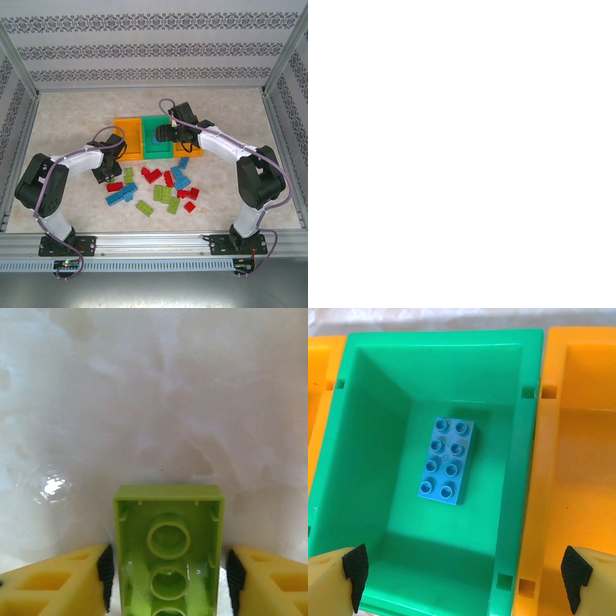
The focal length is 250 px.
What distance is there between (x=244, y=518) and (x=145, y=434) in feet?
0.147

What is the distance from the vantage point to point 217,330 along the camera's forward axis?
71 millimetres

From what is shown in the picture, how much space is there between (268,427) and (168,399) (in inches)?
1.28

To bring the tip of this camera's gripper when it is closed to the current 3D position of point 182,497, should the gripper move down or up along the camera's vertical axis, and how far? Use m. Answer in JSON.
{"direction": "up", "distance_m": 0.025}

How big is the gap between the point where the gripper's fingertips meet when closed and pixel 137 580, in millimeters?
15

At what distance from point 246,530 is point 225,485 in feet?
0.062

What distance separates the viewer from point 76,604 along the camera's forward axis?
59 millimetres

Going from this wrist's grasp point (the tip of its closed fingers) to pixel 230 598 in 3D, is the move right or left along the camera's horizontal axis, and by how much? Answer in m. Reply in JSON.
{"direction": "right", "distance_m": 0.021}

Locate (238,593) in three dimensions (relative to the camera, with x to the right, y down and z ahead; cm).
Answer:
(2.7, 4.2, 7.9)

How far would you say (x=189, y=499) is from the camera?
7.4cm

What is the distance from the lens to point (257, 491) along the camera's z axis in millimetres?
83

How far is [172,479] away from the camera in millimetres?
84

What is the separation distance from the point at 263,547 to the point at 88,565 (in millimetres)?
61

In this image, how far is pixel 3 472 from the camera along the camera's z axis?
0.288 feet

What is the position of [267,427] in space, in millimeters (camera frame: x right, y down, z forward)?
(36, -11, 77)

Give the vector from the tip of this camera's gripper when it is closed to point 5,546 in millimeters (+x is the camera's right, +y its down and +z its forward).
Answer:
(-61, -4, 2)

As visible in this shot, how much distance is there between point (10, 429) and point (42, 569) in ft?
0.147

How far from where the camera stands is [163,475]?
0.276 ft

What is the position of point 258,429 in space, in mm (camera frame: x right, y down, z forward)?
(33, -10, 78)

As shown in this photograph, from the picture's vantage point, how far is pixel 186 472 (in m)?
0.083

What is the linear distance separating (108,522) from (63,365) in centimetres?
5.3

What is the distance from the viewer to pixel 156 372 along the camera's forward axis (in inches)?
2.96
